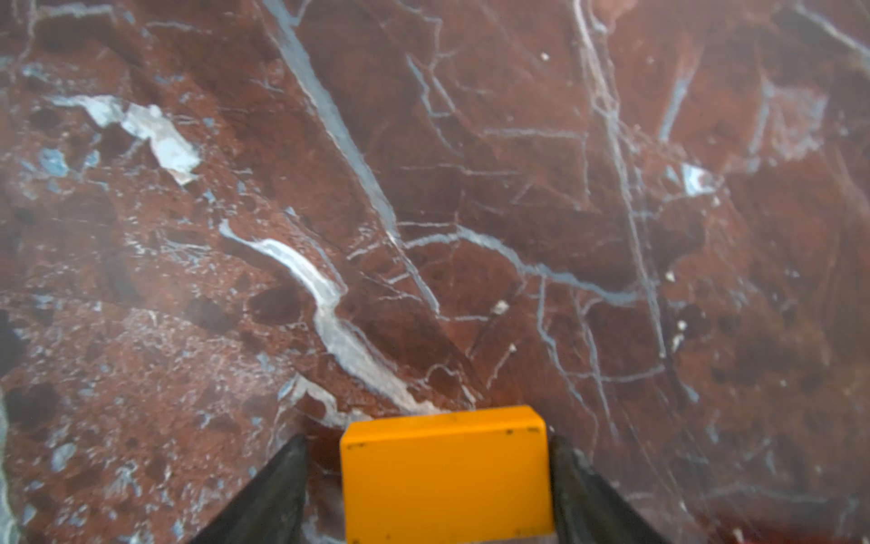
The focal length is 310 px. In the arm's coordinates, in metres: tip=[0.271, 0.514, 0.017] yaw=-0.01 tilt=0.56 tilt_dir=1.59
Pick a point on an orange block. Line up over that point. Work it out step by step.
Orange block: pixel (447, 475)
Where the gripper would land: (420, 450)
Gap right in the picture ~ 0.007 m
Gap up in the picture ~ -0.001 m
Picture right, in the arm's axes = (cos(yaw), sin(yaw)) = (cos(-0.01), sin(-0.01)) = (1.000, -0.010)
Picture up, in the arm's axes = (-sin(yaw), cos(yaw)) = (0.010, 1.000)
Move = gap right * picture right + gap up * picture up = 0.007 * (1.000, -0.010) + (-0.001) * (0.010, 1.000) = (0.007, -0.001) m
New position = tip + move = (0.271, 0.514) + (0.007, -0.001) = (0.278, 0.513) m
Distance to move = sqrt(0.007**2 + (-0.001)**2) = 0.007 m
Lined up before moving (within 0.02 m)? 0.007 < 0.02, so yes
